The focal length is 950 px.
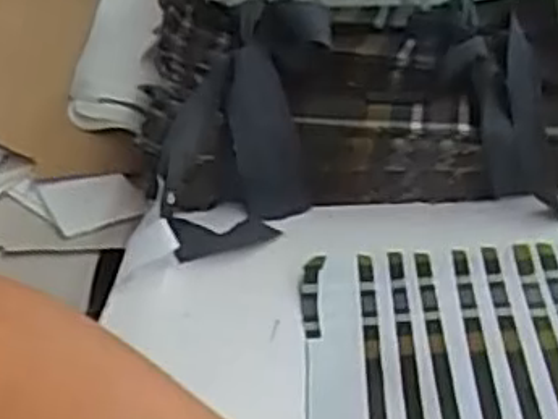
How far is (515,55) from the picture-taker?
0.515 metres

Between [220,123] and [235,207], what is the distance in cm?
5.0

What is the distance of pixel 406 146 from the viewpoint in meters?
0.516

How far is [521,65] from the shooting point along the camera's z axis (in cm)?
51.3

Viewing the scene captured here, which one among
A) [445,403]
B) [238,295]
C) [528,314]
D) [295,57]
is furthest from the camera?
[295,57]

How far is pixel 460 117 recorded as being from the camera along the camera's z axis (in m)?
0.509

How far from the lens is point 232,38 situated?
57.3cm

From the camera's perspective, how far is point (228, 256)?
1.680ft

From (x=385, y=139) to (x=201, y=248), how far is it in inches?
4.54

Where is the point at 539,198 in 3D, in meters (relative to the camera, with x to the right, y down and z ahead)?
(0.145, -0.006, 0.522)

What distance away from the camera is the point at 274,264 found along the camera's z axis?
49.8 cm

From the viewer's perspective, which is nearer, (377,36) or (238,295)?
(238,295)

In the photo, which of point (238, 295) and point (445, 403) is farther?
point (238, 295)

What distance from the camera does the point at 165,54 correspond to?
0.588 m

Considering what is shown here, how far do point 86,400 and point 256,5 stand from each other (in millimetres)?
358

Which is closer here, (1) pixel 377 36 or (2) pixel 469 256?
(2) pixel 469 256

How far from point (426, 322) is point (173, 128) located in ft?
0.616

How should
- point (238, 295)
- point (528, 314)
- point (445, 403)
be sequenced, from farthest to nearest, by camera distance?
1. point (238, 295)
2. point (528, 314)
3. point (445, 403)

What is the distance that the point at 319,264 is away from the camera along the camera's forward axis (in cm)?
48.2

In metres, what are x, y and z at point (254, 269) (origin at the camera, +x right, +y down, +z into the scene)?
(-0.013, 0.031, 0.498)

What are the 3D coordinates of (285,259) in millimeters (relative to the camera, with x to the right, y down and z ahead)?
(4, 27, 500)

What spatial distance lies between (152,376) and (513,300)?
9.17 inches

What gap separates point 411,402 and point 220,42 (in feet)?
0.849
